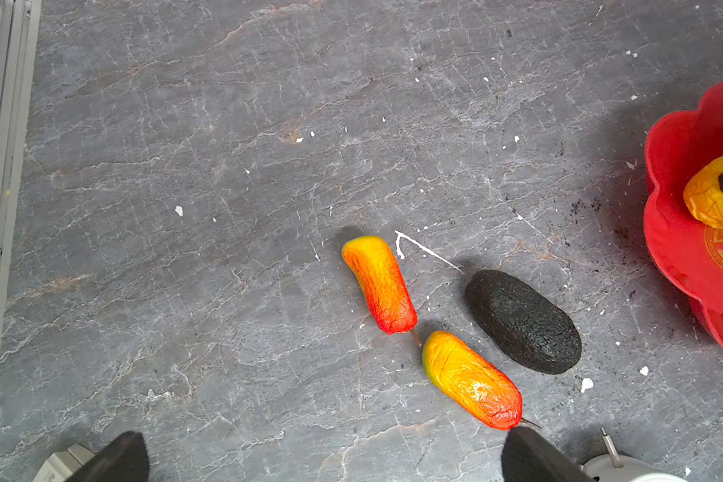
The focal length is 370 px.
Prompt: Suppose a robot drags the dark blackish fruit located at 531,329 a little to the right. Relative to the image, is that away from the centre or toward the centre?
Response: away from the centre

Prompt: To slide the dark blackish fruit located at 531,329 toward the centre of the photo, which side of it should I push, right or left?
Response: right

